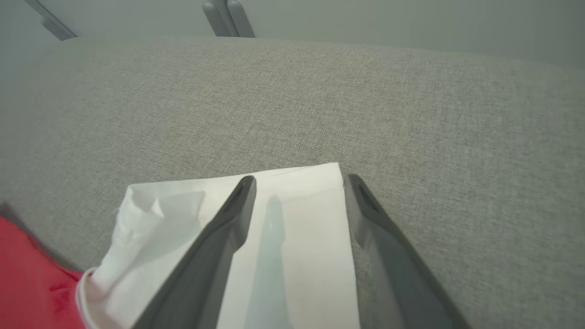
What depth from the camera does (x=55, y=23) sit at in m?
0.862

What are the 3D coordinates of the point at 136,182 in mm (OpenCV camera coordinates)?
(-103, 12, 147)

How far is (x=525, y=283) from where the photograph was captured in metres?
0.086

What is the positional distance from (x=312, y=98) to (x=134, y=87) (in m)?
0.169

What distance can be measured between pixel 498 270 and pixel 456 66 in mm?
127

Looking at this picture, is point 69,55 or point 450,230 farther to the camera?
point 69,55

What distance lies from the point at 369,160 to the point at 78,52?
1.278 feet

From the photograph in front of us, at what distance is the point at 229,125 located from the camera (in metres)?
0.155

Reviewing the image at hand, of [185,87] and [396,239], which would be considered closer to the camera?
[396,239]

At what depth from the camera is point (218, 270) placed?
0.215ft

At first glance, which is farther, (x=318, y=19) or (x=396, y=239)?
(x=318, y=19)

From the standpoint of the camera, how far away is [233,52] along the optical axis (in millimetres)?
203

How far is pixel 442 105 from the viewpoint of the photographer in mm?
133

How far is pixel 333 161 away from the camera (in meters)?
0.128

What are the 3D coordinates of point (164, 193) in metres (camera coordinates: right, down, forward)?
(-0.063, 0.015, 0.110)

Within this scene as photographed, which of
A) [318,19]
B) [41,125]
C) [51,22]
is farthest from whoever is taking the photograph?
[51,22]

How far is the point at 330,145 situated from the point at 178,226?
0.307ft

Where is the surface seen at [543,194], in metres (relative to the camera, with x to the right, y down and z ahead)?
(0.117, 0.015, 0.100)

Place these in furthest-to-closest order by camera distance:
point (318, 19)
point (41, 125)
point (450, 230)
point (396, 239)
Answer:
point (318, 19) → point (41, 125) → point (450, 230) → point (396, 239)

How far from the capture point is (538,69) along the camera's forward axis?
0.136 metres

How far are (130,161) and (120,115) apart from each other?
2.22 inches

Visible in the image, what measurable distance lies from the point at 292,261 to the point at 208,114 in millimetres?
118

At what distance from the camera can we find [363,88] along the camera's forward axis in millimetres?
150
